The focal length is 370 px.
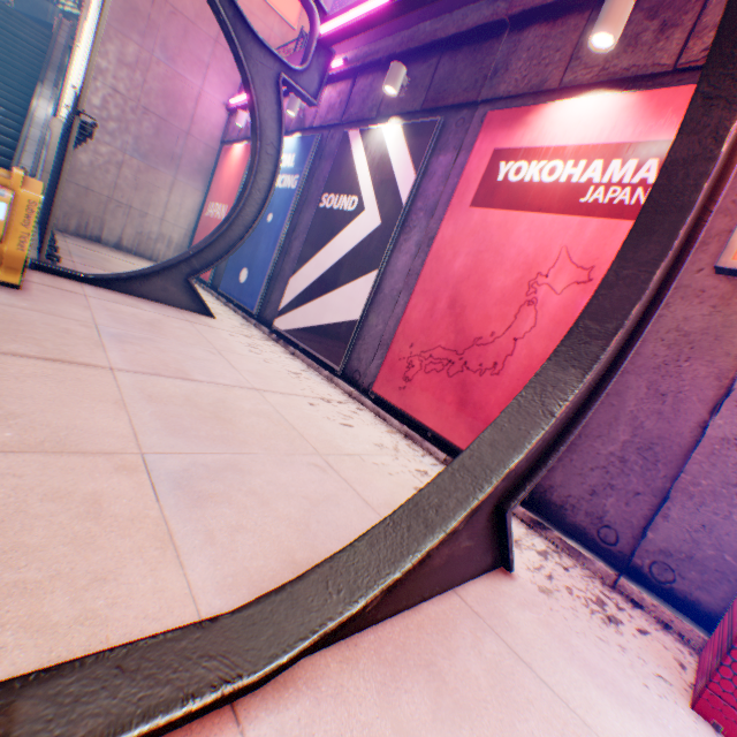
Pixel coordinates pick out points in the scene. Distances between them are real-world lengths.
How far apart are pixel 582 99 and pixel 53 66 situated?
14769 millimetres

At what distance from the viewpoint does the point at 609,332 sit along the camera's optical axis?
7.77 ft

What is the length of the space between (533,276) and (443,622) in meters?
3.64

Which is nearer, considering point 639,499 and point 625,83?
point 639,499

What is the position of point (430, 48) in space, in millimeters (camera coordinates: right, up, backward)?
(1049, 5444, -6277)

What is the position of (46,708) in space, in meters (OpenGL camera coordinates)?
(-0.88, -0.93, -1.00)

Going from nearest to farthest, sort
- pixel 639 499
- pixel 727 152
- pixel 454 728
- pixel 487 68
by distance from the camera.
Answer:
1. pixel 454 728
2. pixel 727 152
3. pixel 639 499
4. pixel 487 68

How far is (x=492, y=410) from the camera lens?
4.35 m

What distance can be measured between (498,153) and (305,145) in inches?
214

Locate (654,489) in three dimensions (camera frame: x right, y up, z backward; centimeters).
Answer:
(258, -110, -332)

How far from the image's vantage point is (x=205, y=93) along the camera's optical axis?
1245 centimetres

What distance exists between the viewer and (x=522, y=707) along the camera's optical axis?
1.76 m

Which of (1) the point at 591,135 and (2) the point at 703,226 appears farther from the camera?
(1) the point at 591,135

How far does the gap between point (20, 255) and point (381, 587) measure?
559 centimetres

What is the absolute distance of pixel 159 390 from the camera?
3469 mm

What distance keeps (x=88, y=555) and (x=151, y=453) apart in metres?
0.95

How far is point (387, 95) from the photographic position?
659 centimetres

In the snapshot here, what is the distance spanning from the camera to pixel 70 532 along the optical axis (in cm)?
170

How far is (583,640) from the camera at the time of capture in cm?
242

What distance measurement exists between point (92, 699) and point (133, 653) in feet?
0.50

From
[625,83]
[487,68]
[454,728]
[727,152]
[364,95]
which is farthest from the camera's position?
[364,95]

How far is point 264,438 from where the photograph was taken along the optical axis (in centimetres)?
339
